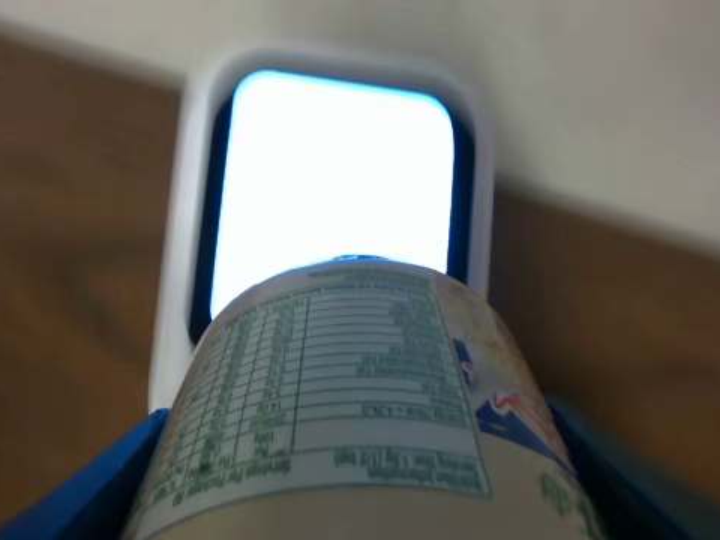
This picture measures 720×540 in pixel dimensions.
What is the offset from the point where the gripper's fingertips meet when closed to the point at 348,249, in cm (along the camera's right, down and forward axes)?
(-0.1, -4.0, 3.5)

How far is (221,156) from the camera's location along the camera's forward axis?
126 millimetres

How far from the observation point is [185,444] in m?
0.066

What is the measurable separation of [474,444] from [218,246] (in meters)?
0.087

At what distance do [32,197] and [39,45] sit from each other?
79 millimetres

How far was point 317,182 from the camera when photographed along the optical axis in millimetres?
130

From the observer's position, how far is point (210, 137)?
0.413 ft

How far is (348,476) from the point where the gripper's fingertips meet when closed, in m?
0.042

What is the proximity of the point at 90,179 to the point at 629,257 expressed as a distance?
0.250m

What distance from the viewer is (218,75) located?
0.127m

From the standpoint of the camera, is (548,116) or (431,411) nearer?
(431,411)

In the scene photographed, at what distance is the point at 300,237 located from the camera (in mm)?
129

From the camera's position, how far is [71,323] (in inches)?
6.99

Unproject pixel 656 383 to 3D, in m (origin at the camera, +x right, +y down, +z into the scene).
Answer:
(0.131, 0.050, 0.218)

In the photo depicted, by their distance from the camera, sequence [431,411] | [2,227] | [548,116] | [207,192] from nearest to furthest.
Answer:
1. [431,411]
2. [207,192]
3. [2,227]
4. [548,116]

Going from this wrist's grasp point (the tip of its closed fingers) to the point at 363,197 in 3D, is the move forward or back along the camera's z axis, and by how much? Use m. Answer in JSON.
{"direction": "forward", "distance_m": 0.037}

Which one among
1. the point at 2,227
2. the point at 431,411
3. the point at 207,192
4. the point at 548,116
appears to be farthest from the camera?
the point at 548,116

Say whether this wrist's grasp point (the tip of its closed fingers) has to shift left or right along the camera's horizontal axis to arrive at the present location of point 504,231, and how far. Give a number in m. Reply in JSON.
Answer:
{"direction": "right", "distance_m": 0.071}

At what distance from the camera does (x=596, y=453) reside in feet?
0.233

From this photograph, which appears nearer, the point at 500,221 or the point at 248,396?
the point at 248,396

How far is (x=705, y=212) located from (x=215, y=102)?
23.9 centimetres

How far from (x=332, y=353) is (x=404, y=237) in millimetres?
69

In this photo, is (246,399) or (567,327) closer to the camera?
(246,399)

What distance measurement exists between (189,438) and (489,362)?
0.150 ft

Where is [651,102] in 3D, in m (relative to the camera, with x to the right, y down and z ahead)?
(0.124, -0.071, 0.208)

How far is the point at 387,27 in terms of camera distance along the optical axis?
7.66 inches

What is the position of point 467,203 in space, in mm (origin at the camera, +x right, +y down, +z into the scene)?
(31, -19, 140)
